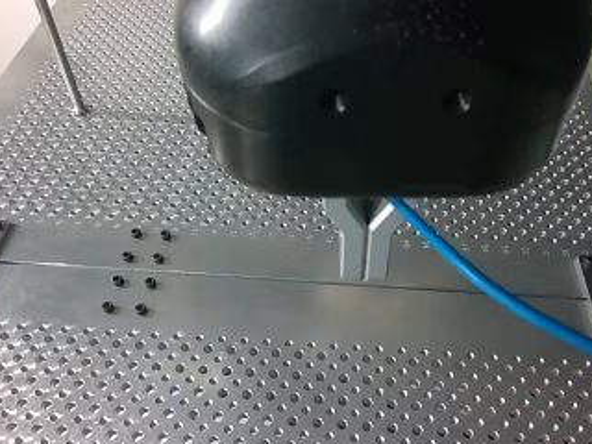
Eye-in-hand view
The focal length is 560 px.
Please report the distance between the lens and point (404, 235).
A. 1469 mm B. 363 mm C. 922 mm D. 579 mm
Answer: D. 579 mm
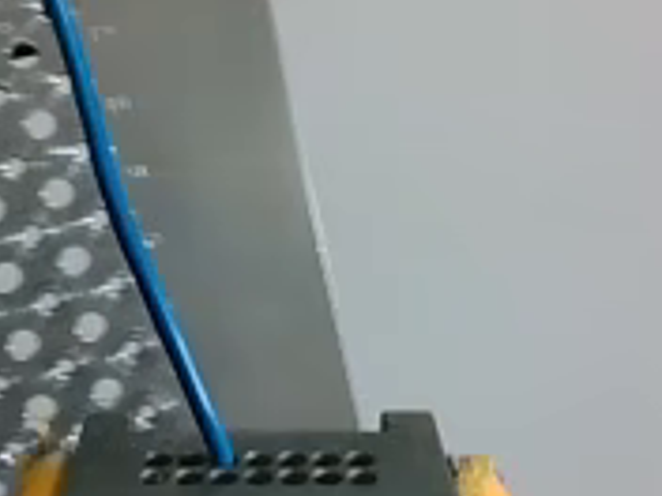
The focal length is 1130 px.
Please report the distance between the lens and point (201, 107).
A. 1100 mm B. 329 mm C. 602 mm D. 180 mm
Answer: B. 329 mm
